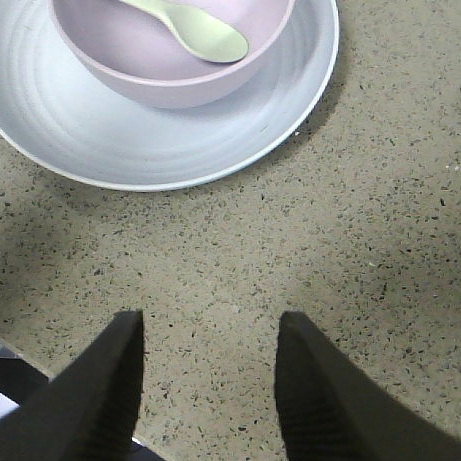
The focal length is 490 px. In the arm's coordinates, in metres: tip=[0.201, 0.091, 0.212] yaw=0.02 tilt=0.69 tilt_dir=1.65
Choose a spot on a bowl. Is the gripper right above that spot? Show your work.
Bowl: at (121, 44)
Going straight down, the gripper lands at: (221, 371)
Gap right in the picture: about -0.065 m
Gap up in the picture: about 0.200 m
Picture right, in the arm's axes = (cos(yaw), sin(yaw)) = (cos(0.02), sin(0.02)) = (1.000, 0.020)
Picture up, in the arm's axes = (-sin(yaw), cos(yaw)) = (-0.020, 1.000)
Move = gap right * picture right + gap up * picture up = -0.065 * (1.000, 0.020) + 0.200 * (-0.020, 1.000) = (-0.069, 0.199) m
Target = tip + move = (0.201, 0.091) + (-0.069, 0.199) = (0.132, 0.290) m
Length of the move = sqrt((-0.069)^2 + 0.199^2) = 0.211 m
Lined up (within 0.02 m)? 0.211 >= 0.02, so no
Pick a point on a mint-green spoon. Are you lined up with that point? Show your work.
Mint-green spoon: at (212, 40)
Going straight down, the gripper lands at: (221, 371)
Gap right in the picture: about -0.007 m
Gap up in the picture: about 0.203 m
Picture right, in the arm's axes = (cos(yaw), sin(yaw)) = (cos(0.02), sin(0.02)) = (1.000, 0.020)
Picture up, in the arm's axes = (-sin(yaw), cos(yaw)) = (-0.020, 1.000)
Move = gap right * picture right + gap up * picture up = -0.007 * (1.000, 0.020) + 0.203 * (-0.020, 1.000) = (-0.011, 0.203) m
Target = tip + move = (0.201, 0.091) + (-0.011, 0.203) = (0.190, 0.294) m
Length of the move = sqrt((-0.011)^2 + 0.203^2) = 0.203 m
Lined up (within 0.02 m)? 0.203 >= 0.02, so no
